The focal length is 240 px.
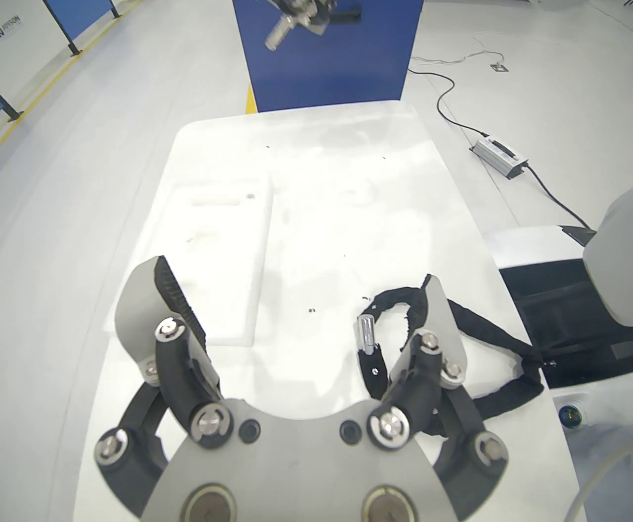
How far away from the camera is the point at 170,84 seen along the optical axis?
1.960 m

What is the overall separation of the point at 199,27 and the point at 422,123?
356.0cm

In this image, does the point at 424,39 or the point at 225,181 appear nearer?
the point at 225,181

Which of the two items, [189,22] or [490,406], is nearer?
[490,406]

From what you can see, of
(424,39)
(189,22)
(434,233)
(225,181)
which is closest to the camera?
(434,233)

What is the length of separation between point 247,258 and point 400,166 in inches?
14.24

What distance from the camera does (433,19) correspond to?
2.324 metres

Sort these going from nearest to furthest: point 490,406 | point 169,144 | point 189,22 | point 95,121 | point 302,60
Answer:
1. point 490,406
2. point 302,60
3. point 169,144
4. point 95,121
5. point 189,22

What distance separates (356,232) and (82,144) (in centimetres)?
232.6

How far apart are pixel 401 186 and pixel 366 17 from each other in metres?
0.396

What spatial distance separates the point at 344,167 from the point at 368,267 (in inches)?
9.16

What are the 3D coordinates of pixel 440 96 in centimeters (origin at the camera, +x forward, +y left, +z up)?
(161.9, -98.5, 120.8)

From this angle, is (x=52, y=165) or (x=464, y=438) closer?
(x=464, y=438)

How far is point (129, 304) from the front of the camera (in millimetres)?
80

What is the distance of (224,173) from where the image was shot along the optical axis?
1.633 ft

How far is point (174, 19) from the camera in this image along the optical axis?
9.401 ft

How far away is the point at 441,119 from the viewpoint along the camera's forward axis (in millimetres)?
1496

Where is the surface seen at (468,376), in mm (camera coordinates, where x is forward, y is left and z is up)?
(286, -207, -140)

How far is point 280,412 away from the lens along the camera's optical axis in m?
0.283

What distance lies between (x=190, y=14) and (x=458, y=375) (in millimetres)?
4675

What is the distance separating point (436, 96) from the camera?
161.9 centimetres

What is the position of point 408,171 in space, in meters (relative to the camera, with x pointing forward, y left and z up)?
(0.464, -0.210, 0.185)

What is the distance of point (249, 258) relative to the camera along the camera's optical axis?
0.347 meters
